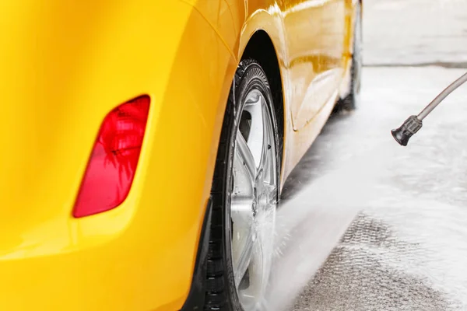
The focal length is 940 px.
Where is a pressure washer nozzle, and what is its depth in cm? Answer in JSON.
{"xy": [407, 130], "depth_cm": 248.4}
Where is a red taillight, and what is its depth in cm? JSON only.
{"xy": [114, 159], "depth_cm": 132.8}
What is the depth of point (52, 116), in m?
1.309
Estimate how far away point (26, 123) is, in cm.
129.8
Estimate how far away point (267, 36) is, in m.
1.770
